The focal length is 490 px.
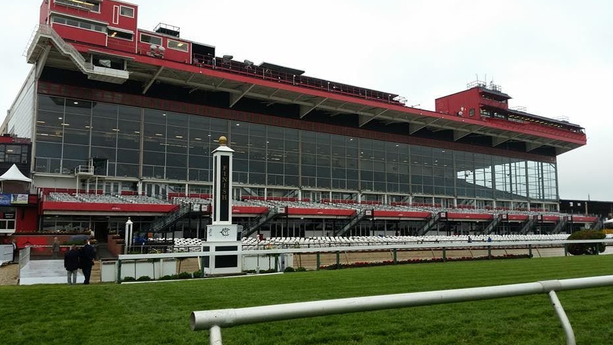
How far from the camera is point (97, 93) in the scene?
45.2m

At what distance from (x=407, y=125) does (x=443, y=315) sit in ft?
200

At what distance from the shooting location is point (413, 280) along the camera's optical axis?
37.7ft

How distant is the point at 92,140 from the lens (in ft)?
146

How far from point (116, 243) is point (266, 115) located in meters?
26.4

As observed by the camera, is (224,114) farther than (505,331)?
Yes

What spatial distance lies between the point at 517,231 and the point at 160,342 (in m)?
68.6

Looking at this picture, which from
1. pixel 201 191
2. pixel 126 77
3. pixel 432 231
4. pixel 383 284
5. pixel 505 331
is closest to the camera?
pixel 505 331

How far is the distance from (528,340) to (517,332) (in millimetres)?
302

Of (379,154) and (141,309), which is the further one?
(379,154)

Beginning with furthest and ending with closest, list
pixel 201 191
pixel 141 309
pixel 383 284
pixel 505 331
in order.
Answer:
pixel 201 191
pixel 383 284
pixel 141 309
pixel 505 331

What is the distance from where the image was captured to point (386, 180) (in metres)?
63.3

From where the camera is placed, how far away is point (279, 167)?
54843 millimetres

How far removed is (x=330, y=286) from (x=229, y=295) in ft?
7.25

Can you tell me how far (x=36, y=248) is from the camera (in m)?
28.6

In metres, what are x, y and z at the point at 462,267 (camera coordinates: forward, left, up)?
(15.73, -5.01, -3.06)

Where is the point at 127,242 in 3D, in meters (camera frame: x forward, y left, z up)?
(29.42, 10.77, -4.21)

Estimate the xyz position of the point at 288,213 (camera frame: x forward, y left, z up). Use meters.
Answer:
(47.27, 1.73, -3.94)

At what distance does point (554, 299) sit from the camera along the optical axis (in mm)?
3158

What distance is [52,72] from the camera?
43.5 metres

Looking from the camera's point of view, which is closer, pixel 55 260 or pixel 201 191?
pixel 55 260

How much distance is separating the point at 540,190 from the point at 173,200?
201ft

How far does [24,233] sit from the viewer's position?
105ft
